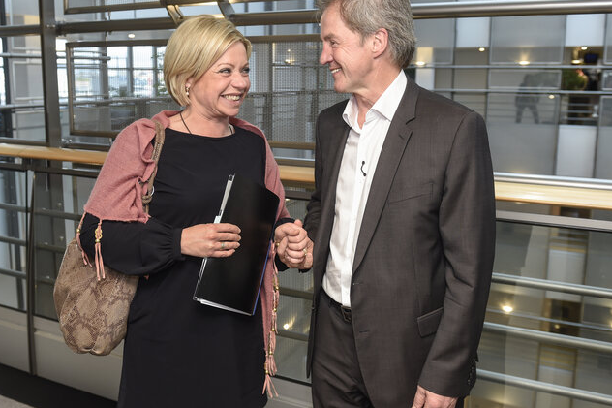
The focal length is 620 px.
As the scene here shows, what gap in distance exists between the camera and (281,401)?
9.33ft

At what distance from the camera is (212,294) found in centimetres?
164

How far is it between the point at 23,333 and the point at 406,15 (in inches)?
122

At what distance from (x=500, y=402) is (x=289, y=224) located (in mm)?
1311

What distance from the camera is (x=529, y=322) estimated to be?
2.43 m

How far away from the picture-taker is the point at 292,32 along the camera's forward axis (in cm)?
293

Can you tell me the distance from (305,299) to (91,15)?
7.01ft

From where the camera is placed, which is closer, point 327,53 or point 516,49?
point 327,53

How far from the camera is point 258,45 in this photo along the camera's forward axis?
302 centimetres

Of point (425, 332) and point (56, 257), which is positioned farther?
point (56, 257)

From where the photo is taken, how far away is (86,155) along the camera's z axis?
3.22 metres

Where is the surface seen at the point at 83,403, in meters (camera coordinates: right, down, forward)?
(-1.19, 1.07, 3.28)

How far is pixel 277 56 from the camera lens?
9.71ft

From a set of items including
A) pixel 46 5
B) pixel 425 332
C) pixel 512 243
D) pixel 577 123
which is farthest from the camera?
pixel 577 123

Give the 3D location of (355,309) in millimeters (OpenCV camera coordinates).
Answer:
(128, 272, 1587)

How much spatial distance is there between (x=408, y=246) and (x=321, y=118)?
51cm

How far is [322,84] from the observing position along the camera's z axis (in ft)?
9.43

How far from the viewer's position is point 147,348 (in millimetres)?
1747

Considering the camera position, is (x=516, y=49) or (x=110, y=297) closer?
(x=110, y=297)

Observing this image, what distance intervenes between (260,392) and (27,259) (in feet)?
7.73

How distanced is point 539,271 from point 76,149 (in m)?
2.62

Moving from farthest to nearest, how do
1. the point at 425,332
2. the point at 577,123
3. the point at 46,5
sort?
the point at 577,123 > the point at 46,5 > the point at 425,332

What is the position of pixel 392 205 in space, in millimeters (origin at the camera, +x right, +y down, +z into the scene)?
(213, 5, 1521)
